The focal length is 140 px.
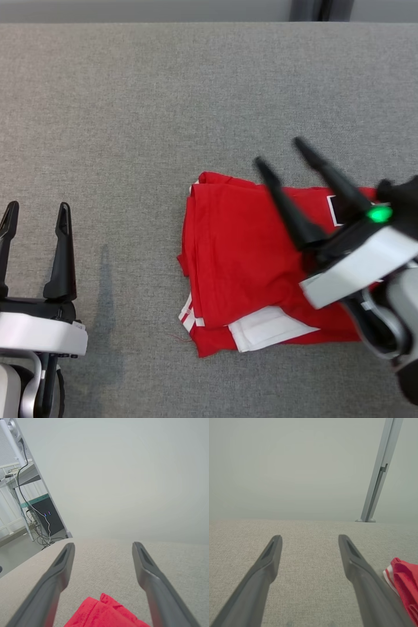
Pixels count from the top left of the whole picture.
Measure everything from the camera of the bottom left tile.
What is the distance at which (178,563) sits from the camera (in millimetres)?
263

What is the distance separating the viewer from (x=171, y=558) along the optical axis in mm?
284

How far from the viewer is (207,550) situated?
0.881ft

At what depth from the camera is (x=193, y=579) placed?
8.57 inches

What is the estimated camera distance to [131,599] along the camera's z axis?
214mm

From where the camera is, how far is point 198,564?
24.5cm

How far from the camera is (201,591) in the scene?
19.3 centimetres
